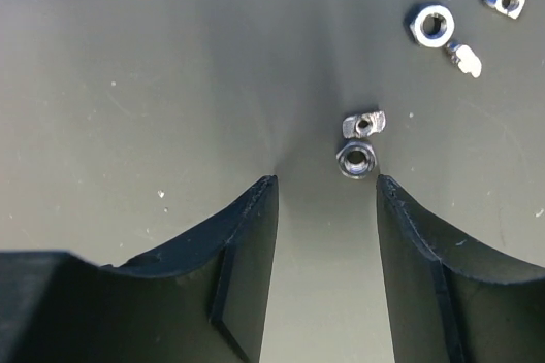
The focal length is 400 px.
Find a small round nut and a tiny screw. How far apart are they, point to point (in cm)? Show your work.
Small round nut: pixel (356, 158), depth ≈ 15.1 cm
Tiny screw: pixel (465, 61), depth ≈ 13.5 cm
Gap in the image plane ≈ 4.9 cm
Depth gap = 15.1 − 13.5 = 1.6 cm
Straight-line distance = √(gap in the image plane² + depth gap²) = √(4.9² + 1.6²) = 5.2 cm
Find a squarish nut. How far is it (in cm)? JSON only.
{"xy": [364, 126], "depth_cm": 14.7}
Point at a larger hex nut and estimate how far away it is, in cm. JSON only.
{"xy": [431, 25], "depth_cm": 13.8}
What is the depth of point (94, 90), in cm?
14.5
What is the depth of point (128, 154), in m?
0.15
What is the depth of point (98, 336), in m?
0.04
